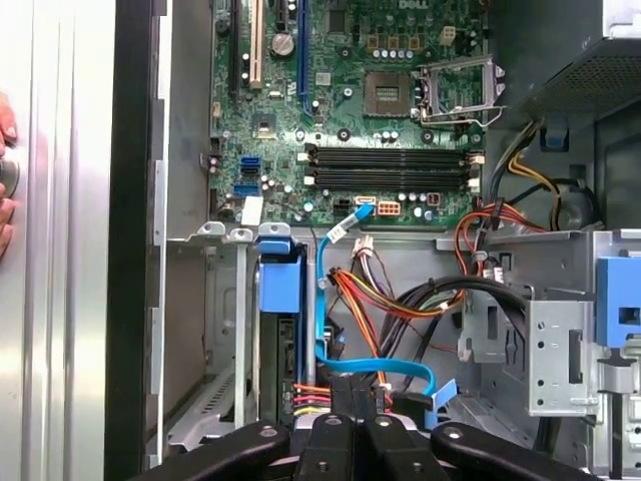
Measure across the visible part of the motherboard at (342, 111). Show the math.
True span ≈ 24.5 cm
Edge pixels: (212, 108), (491, 115)
Apparent span = √((491 - 212)² + (115 - 108)²) = 279 px
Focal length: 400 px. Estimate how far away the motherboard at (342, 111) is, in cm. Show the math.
Distance from the camera = focal length · true span / apparent span = 400 · 24.5 / 279 = 35.1 cm
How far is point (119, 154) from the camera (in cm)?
20.0
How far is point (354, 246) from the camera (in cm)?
36.5
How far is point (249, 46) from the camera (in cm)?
35.4
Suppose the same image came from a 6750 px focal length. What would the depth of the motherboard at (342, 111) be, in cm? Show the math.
Distance from the camera = focal length · true span / apparent span = 6750 · 24.5 / 279 = 592.7 cm
